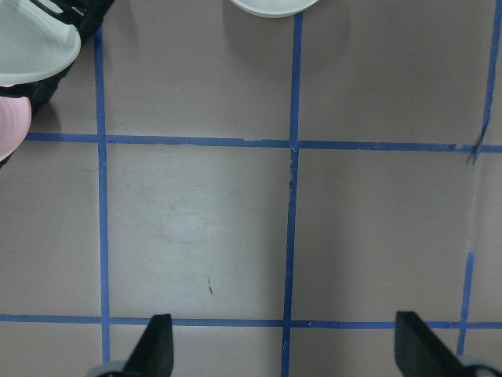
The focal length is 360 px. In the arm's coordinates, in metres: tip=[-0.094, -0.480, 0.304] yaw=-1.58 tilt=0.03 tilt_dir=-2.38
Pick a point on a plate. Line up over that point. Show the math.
Plate: at (39, 45)
Going straight down, the gripper lands at: (258, 204)
Gap right in the image ≈ -0.229 m
Gap up in the image ≈ 0.183 m
Image right, in the arm's axes = (cos(yaw), sin(yaw)) = (cos(-1.58), sin(-1.58)) = (-0.009, -1.000)
Image up, in the arm's axes = (-sin(yaw), cos(yaw)) = (1.000, -0.009)
Move = gap right × image right + gap up × image up = -0.229 × (-0.009, -1.000) + 0.183 × (1.000, -0.009) = (0.185, 0.227) m
New position = tip + move = (-0.094, -0.480) + (0.185, 0.227) = (0.091, -0.253) m
Distance to move = √(0.185² + 0.227²) = 0.293 m
Lined up to begin with (within 0.02 m)? 0.293 ≥ 0.02, so no
